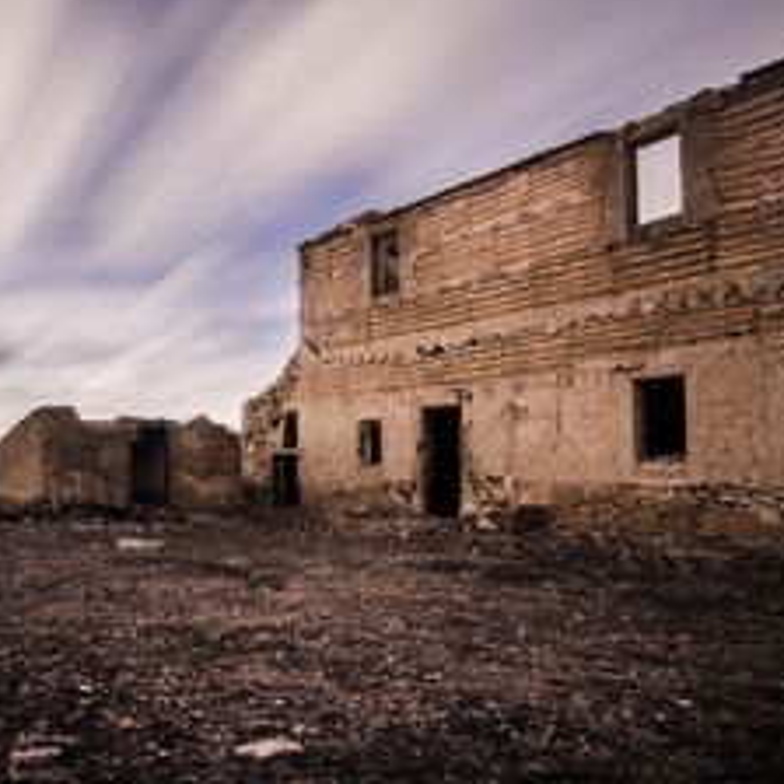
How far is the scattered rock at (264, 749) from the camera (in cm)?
352.6
